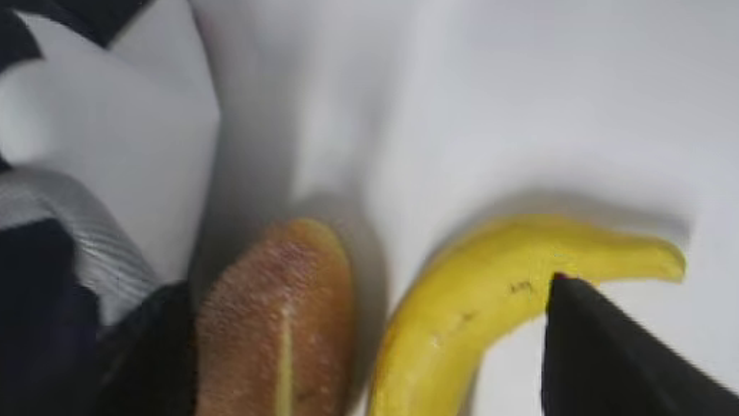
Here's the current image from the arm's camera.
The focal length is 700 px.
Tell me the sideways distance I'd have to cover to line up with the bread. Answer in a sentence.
My estimate is 2.9 centimeters left.

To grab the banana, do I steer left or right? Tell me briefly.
Right, that's it.

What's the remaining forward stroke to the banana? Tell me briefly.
Close to 9.6 centimeters.

